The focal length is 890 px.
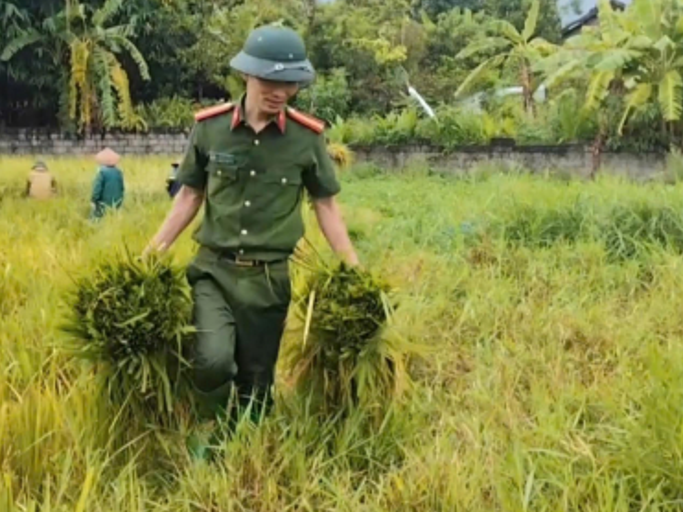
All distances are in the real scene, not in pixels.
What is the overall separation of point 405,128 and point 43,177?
26.5 ft

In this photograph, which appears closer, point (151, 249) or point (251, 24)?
point (151, 249)

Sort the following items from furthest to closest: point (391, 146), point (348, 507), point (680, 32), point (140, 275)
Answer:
point (391, 146) → point (680, 32) → point (140, 275) → point (348, 507)

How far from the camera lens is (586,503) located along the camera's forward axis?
2.21 meters

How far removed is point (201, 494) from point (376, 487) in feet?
1.51

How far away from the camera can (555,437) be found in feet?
8.47

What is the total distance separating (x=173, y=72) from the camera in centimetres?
1941

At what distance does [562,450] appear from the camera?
2.59 meters

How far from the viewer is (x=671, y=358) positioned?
9.41 ft

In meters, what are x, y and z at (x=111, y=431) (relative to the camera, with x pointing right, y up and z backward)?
(-0.67, -0.51, -2.58)

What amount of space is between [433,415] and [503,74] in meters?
18.3

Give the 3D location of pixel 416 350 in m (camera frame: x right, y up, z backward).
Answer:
(0.25, -0.32, -3.01)

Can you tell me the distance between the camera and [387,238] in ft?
22.2

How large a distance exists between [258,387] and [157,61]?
17071 millimetres

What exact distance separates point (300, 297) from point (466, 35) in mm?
21079

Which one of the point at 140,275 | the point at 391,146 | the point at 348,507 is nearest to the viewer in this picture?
the point at 348,507

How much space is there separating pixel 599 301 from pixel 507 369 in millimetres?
1509

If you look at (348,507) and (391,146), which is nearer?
(348,507)

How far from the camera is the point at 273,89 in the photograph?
2773 millimetres

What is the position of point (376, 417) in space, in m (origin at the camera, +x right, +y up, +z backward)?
(0.11, -0.50, -2.78)

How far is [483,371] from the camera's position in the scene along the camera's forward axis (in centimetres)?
355

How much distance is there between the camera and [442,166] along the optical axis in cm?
1505

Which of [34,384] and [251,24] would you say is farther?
[251,24]
